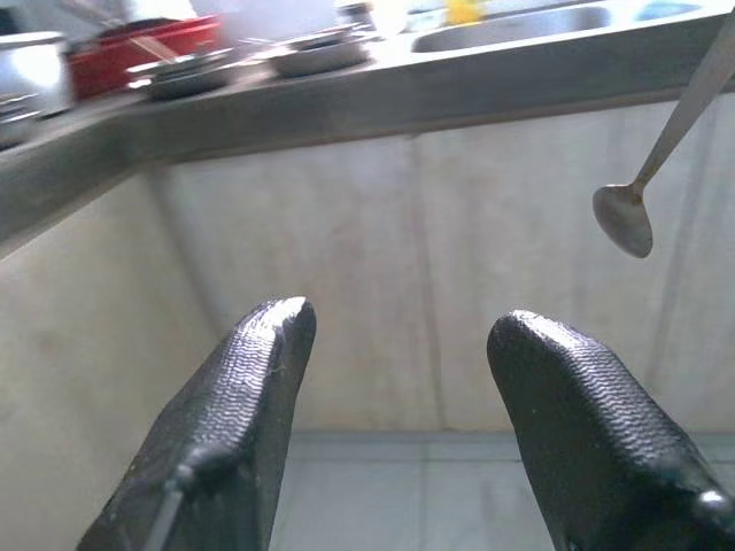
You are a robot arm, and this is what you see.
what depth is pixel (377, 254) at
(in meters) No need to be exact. Estimated at 0.79 meters.
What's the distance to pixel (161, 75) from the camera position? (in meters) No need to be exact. 0.72 meters, roughly.
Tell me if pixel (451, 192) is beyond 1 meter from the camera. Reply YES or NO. NO
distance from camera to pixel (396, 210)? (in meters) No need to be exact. Its depth is about 0.74 meters.
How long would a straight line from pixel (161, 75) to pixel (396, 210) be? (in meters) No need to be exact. Approximately 0.42 meters.
